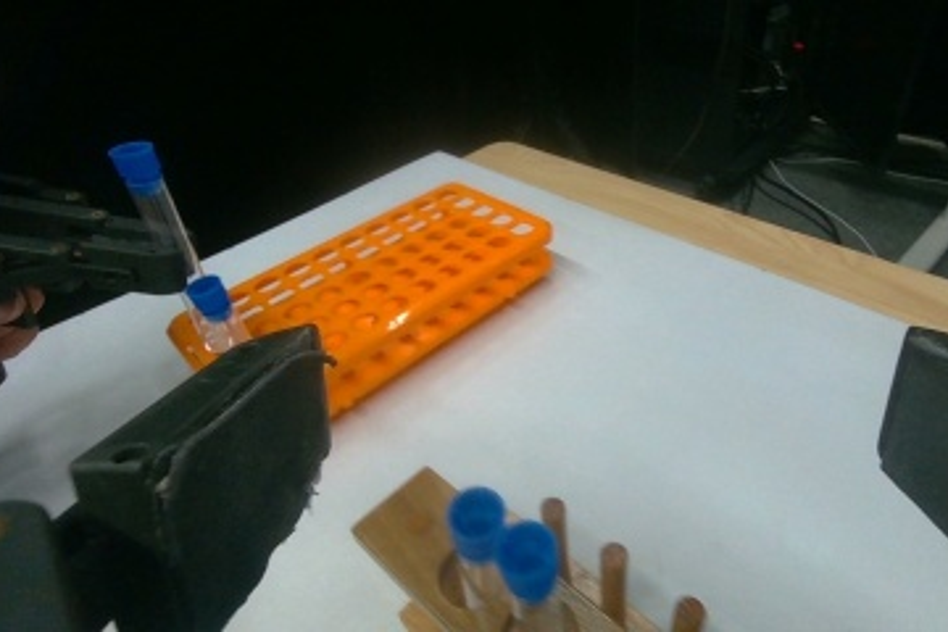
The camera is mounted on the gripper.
To grasp the blue cap near x=477, y=509, what opening width is needed? Report lengths in millimetres.
14

Can you tell me which is farther away, the blue cap near x=477, y=509 or the orange rack near x=406, y=277?
orange rack

